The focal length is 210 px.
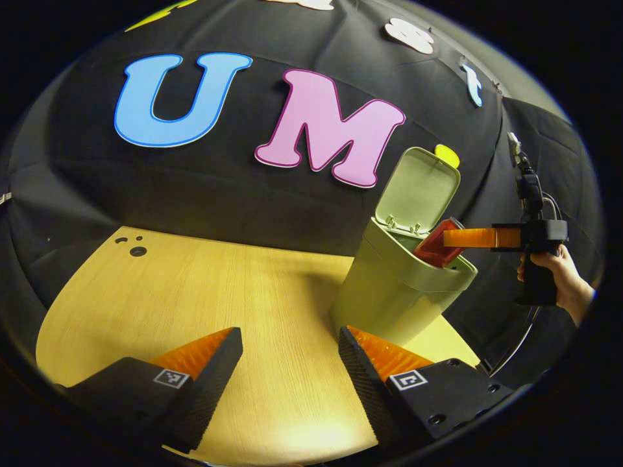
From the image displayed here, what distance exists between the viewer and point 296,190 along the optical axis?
1.831 ft

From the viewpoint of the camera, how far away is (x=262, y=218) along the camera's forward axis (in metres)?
0.591

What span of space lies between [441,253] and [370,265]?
0.479 ft

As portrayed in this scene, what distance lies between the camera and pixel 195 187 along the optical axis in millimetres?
479

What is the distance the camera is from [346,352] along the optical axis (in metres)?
0.123

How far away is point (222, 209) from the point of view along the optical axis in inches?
21.29

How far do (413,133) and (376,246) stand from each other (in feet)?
1.446

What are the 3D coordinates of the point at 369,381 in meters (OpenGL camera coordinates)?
(0.032, -0.083, -0.076)

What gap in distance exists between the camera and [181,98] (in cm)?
30.8

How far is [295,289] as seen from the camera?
1.800ft

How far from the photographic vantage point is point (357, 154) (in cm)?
52.9

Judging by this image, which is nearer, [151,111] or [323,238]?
[151,111]

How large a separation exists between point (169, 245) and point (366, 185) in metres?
0.633

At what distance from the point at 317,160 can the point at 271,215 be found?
0.713ft

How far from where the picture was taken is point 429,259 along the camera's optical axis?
297 mm

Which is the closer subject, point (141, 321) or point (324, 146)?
point (141, 321)

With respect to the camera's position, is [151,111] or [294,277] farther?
[294,277]

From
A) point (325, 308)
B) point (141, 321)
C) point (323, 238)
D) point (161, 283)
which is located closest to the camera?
point (141, 321)

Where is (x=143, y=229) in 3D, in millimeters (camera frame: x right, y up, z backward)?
(-532, 21, -509)

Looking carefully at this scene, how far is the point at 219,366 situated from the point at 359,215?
2.076 ft

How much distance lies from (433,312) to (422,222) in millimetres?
237

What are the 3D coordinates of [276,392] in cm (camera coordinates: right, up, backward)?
(-5.1, -31.0, -25.4)

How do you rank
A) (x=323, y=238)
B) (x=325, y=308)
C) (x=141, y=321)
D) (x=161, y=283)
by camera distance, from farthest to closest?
1. (x=323, y=238)
2. (x=325, y=308)
3. (x=161, y=283)
4. (x=141, y=321)
